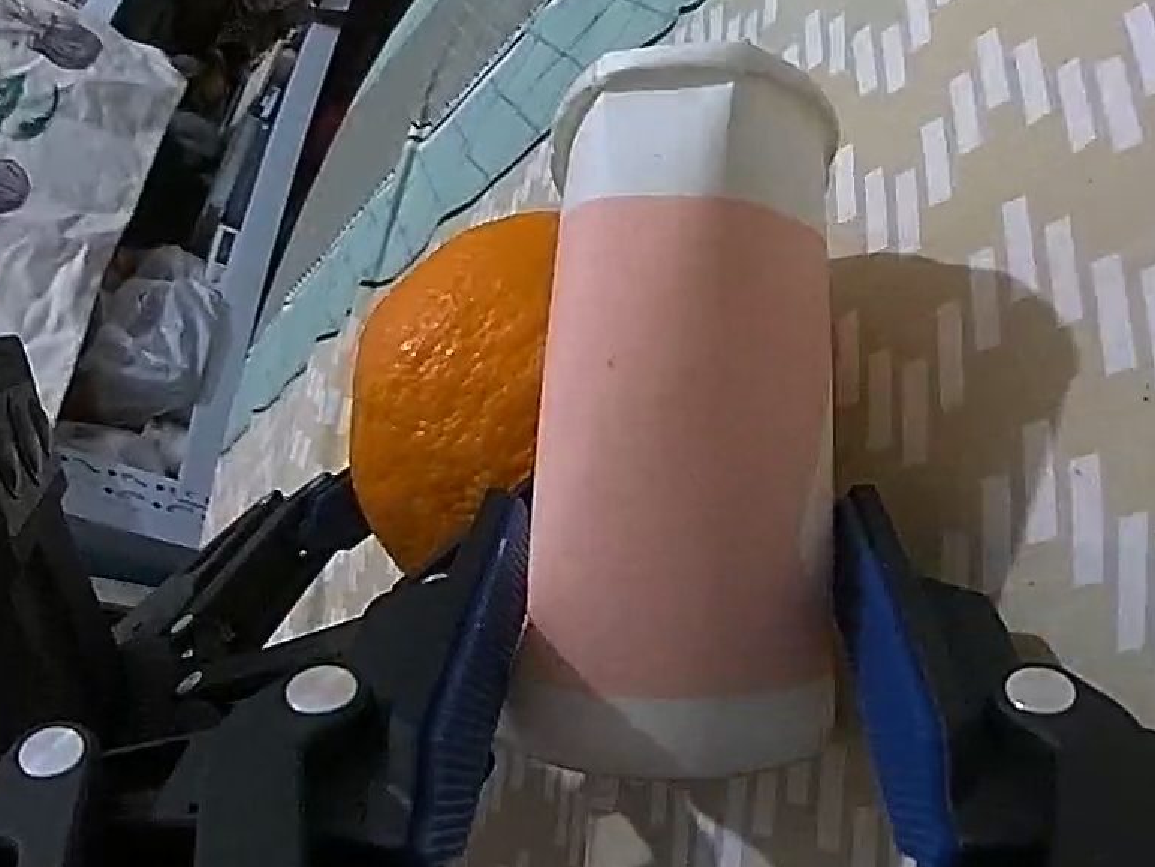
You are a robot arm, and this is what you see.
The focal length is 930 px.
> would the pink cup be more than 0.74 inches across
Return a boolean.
true
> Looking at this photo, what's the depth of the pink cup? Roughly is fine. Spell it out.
four inches
